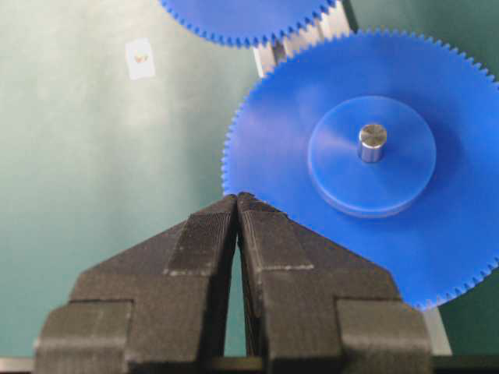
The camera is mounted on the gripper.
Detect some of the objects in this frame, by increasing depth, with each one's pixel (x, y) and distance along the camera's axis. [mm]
1. metal shaft: [373, 137], 221 mm
2. blue plastic gear: [440, 246], 229 mm
3. small white card: [139, 55], 357 mm

